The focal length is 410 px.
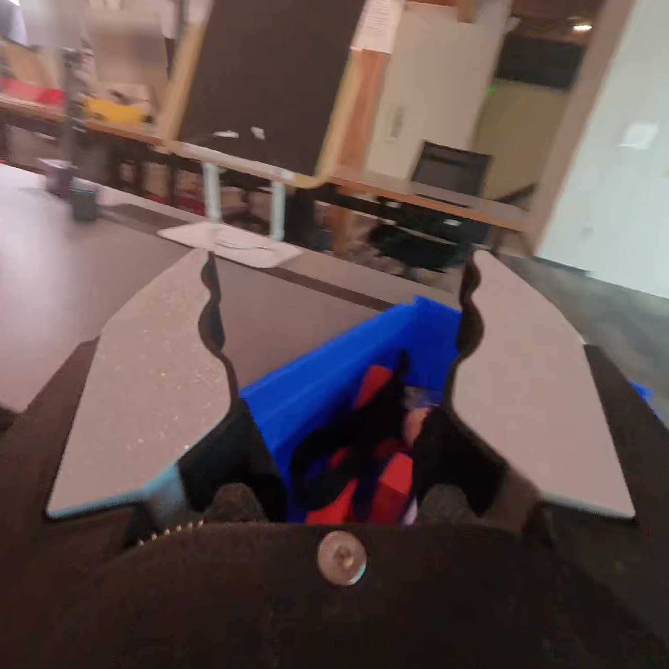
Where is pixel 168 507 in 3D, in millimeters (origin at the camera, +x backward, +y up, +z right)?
(-69, -26, -26)

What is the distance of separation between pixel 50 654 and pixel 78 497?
0.067ft

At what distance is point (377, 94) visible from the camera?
2585 mm

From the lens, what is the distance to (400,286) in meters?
0.752

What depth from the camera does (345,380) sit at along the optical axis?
0.336 m

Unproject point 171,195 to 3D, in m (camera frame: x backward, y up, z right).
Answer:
(-1.833, 0.658, -0.750)

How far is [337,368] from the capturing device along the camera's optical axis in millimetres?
318

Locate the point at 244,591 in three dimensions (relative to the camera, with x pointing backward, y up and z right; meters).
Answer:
(-0.052, -0.029, -0.010)

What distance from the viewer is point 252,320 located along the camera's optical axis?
52.9 centimetres

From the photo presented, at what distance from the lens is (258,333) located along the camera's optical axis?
501mm

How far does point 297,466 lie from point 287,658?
22.9cm

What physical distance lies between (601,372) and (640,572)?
0.037 m

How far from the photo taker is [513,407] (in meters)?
0.076

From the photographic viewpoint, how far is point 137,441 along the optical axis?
0.234 ft

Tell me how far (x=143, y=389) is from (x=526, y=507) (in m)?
0.068

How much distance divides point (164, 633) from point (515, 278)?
0.101 m

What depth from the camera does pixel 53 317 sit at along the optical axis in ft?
1.452
